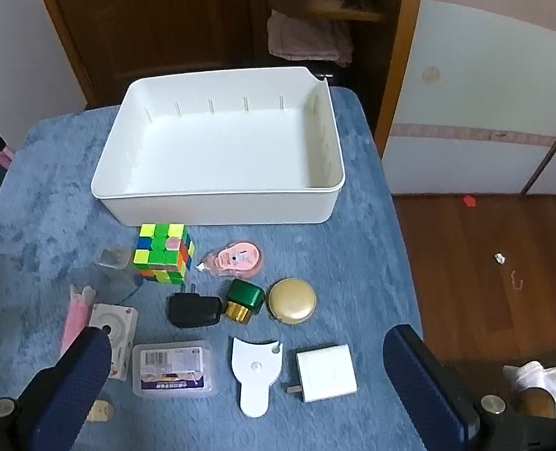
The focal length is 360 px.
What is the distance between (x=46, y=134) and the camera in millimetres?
593

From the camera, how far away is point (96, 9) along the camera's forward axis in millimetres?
1160

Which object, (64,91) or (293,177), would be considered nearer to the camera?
(293,177)

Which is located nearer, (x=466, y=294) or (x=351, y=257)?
(x=351, y=257)

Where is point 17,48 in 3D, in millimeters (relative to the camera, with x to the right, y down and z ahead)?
(-941, -667, 956)

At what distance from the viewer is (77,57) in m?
1.33

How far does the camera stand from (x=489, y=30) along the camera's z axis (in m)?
0.71

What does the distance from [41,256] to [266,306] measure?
34.1 cm

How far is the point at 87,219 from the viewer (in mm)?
483

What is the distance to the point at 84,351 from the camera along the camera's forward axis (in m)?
0.09

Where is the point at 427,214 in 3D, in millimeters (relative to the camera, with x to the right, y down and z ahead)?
(564, -41, 1280)

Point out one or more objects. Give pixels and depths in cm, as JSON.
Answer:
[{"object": "cube", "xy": [163, 255], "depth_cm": 39.3}, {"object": "white tray", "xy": [125, 201], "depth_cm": 41.3}]

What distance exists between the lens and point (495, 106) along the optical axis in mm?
932

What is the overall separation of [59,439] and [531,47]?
115.8 cm

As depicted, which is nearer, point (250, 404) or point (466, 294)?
point (250, 404)

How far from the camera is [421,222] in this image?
4.146ft

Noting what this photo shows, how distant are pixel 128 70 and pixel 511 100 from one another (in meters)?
1.54

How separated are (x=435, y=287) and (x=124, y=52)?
1.56m
